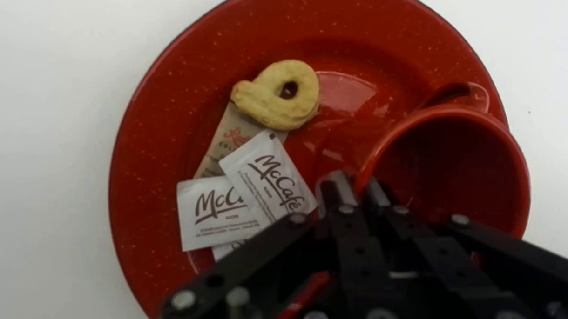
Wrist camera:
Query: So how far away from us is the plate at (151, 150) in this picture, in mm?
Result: 196 mm
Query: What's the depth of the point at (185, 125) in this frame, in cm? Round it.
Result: 20 cm
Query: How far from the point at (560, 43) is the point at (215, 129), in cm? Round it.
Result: 27 cm
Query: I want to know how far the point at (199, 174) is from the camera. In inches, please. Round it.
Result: 9 in
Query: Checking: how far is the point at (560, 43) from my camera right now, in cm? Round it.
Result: 26 cm
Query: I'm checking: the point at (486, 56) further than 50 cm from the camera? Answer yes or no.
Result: No
